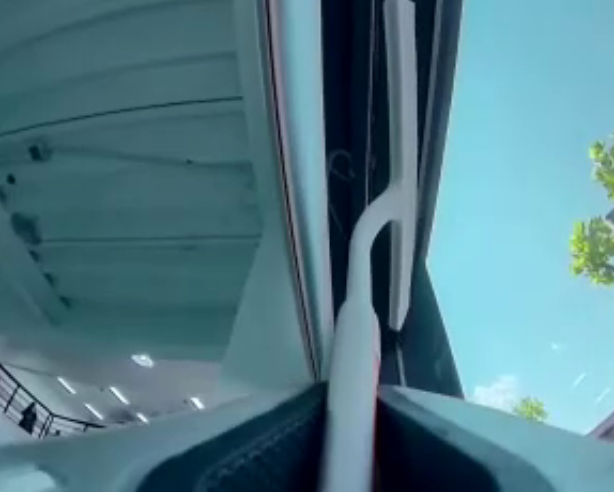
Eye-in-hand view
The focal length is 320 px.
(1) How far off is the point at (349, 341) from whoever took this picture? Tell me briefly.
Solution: Around 0.11 m.
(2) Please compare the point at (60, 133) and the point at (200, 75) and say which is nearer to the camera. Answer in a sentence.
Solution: The point at (200, 75) is closer to the camera.
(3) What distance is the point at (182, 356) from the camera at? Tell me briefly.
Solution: About 2.03 m.
